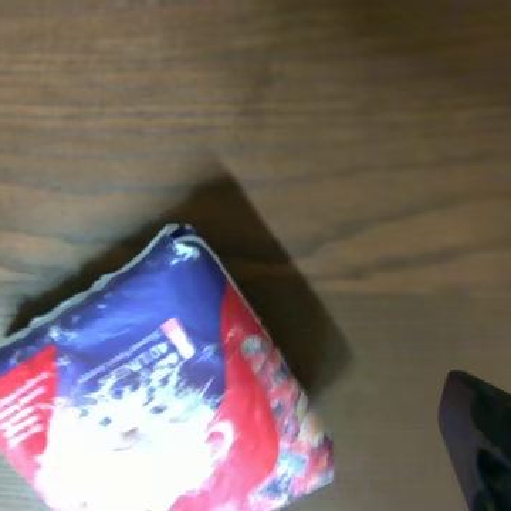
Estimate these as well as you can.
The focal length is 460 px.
How far to the side of the end effector does the crinkled packet at [138, 399] lie?
(1) left by 2.2 cm
(2) right by 2.2 cm
-> 1
Compute the distance along the gripper's forward axis from the finger tips to the crinkled packet at [138, 399].
(1) 12.2 cm
(2) 6.9 cm
-> 2
